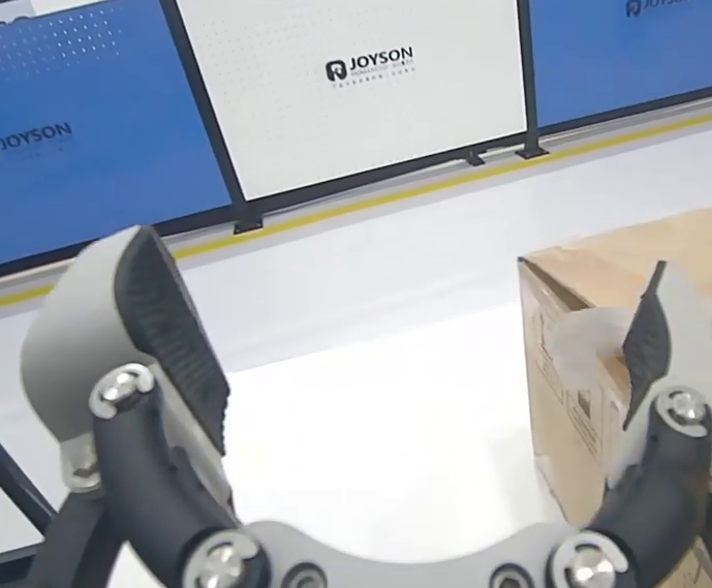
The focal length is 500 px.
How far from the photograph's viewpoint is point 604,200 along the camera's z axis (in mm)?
1887

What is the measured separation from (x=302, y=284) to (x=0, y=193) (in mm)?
1517

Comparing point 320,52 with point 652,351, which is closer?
point 652,351

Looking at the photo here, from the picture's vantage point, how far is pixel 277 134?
2280mm

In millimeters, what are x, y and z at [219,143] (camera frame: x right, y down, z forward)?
(-628, -696, 2280)

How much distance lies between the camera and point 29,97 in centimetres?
210.5

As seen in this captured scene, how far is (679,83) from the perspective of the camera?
2.357 metres

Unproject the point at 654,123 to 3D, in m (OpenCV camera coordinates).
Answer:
(1.615, -0.918, 2.436)

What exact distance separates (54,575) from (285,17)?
91.38 inches

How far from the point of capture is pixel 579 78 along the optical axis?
228.8cm

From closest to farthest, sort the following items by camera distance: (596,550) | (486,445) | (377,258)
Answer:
(596,550)
(486,445)
(377,258)

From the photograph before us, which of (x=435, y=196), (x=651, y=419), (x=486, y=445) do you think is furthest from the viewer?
(x=435, y=196)

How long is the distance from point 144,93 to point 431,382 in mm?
2196

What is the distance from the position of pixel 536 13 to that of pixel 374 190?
114.6 centimetres

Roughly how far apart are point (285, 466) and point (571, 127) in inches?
100.16

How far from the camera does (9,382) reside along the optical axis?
168.7cm

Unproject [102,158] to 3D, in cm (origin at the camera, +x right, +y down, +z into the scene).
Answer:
(-113.7, -60.8, 225.8)

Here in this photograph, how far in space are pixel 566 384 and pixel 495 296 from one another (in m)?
1.345

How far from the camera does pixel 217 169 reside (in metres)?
2.343

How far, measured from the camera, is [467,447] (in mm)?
364

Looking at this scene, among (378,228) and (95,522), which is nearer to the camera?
(95,522)

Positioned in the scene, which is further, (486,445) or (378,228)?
(378,228)

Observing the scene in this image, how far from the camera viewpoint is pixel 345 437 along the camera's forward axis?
1.316ft
